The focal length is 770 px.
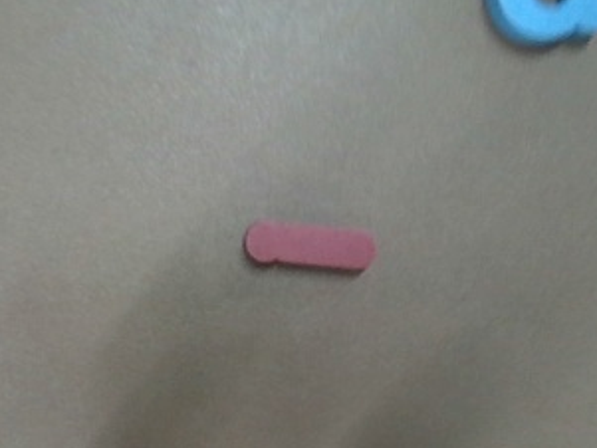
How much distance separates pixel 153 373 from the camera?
17.6 cm

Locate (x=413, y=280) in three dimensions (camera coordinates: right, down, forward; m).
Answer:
(0.026, 0.014, 0.184)

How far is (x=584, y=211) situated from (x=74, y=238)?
0.387 ft

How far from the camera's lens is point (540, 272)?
188 millimetres

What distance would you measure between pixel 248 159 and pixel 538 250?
0.230ft

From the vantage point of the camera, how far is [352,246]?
0.177 meters

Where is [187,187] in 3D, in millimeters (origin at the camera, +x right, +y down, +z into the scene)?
(-26, -8, 178)

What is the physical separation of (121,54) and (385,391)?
9.9cm

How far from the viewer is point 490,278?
0.187 m

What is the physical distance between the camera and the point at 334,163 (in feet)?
0.598

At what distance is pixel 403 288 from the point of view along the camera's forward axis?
0.604 ft

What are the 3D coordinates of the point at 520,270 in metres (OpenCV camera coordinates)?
(0.051, 0.011, 0.187)

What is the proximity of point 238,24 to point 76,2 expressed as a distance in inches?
1.47

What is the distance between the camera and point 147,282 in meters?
0.176

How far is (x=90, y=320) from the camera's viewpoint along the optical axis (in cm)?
17.5

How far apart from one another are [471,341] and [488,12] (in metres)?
0.075

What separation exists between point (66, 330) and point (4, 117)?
0.051 m

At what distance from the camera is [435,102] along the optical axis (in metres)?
0.185
